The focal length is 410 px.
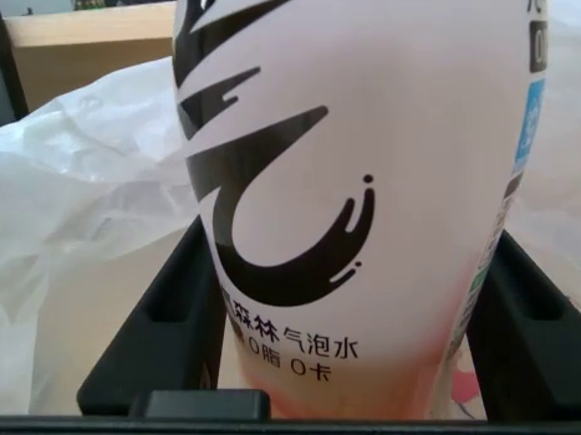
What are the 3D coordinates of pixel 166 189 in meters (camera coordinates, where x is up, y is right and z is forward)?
(0.011, -0.051, 0.168)

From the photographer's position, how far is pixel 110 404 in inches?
2.61

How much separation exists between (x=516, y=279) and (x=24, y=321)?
0.551ft

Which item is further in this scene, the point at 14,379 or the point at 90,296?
the point at 90,296

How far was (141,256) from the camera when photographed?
18.6cm

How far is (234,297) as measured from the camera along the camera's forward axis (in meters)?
0.083

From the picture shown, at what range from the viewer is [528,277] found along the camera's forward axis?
87 mm

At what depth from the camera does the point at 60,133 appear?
0.479 feet

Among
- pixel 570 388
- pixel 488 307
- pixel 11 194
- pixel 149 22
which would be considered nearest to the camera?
pixel 570 388

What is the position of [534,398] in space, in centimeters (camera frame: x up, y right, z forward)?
(-3.2, 4.2, 6.9)

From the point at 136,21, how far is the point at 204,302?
227 millimetres

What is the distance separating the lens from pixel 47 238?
6.00 inches

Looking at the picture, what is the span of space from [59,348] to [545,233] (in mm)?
205

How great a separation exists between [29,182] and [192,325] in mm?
99

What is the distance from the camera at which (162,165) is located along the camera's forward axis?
16.0 cm

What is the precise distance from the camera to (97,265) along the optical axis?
17.4 centimetres

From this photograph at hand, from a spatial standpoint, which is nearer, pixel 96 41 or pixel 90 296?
pixel 90 296

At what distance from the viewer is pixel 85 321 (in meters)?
0.181

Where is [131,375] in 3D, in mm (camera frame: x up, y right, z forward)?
(-27, -27, 71)

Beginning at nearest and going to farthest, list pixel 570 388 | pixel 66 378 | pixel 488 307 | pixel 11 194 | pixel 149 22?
pixel 570 388, pixel 488 307, pixel 11 194, pixel 66 378, pixel 149 22

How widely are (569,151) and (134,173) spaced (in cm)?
15.5

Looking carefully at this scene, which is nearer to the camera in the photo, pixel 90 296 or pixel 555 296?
pixel 555 296

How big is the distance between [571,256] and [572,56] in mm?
85
